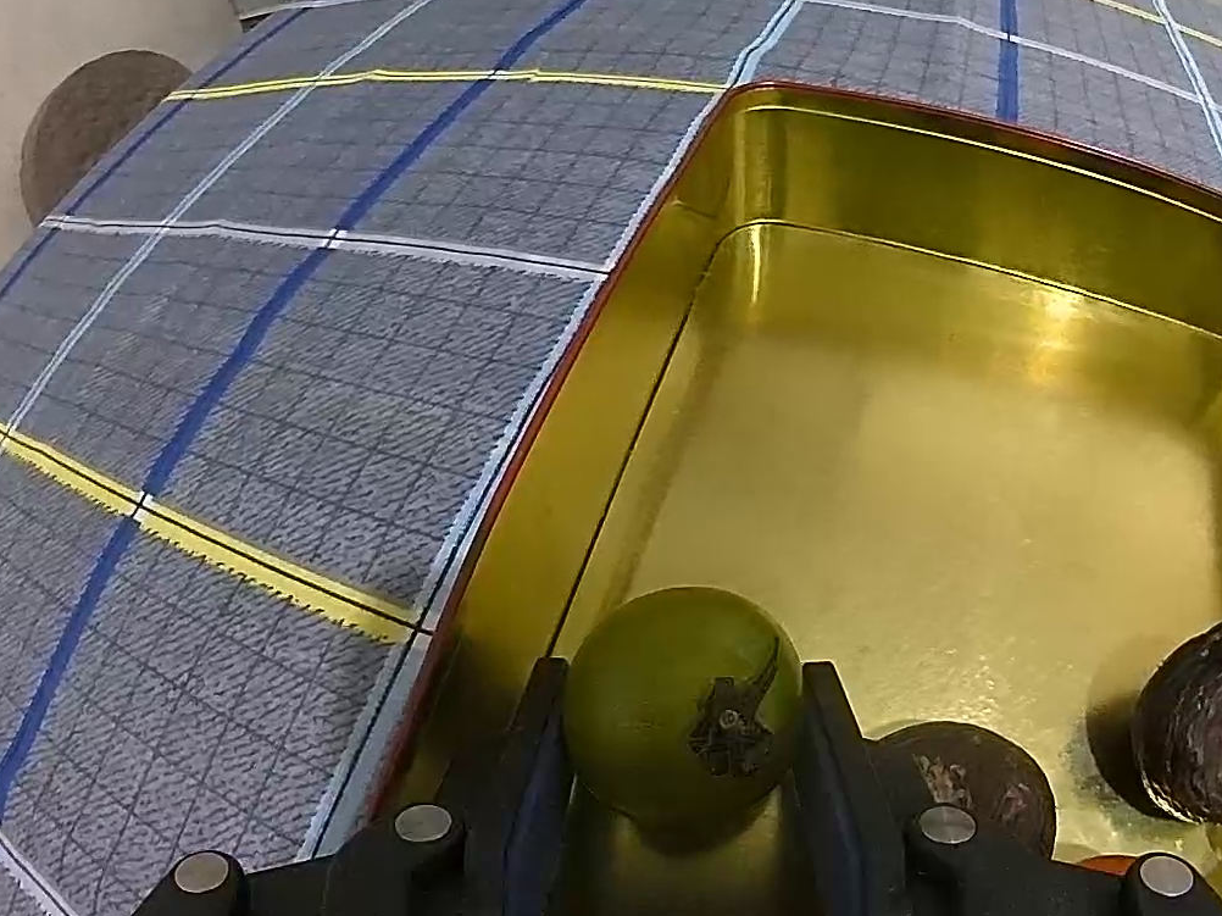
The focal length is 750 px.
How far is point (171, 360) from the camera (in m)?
0.202
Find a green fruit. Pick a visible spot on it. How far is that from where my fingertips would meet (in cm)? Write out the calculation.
Where the fingertips would meet: pixel (678, 681), depth ≈ 13.1 cm
Green fruit: pixel (679, 709), depth ≈ 9.7 cm
Forward = object depth - fingertip depth = 9.7 - 13.1 = -3.4 cm
Right of the fingertips ≈ 0.0 cm
Down from the fingertips ≈ -0.5 cm
Total distance = sqrt(forward^2 + right^2 + down^2) = sqrt((-3.4)^2 + 0.0^2 + (-0.5)^2) = 3.4 cm
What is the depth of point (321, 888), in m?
0.070
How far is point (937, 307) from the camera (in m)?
0.186
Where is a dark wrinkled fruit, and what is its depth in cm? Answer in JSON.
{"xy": [1215, 726], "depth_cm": 10.2}
